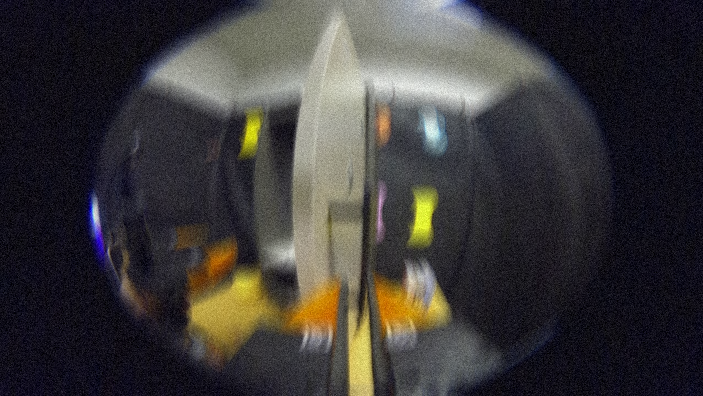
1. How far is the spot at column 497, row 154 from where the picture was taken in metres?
0.69m.
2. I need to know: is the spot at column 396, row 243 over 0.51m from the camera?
Yes.
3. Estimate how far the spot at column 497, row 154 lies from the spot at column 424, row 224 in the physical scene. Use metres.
0.63m.
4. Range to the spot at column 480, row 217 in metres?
0.79m.
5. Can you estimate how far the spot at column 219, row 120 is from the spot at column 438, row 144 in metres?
1.60m.
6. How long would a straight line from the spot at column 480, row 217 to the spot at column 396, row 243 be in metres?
0.52m.
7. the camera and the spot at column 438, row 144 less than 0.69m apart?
No.
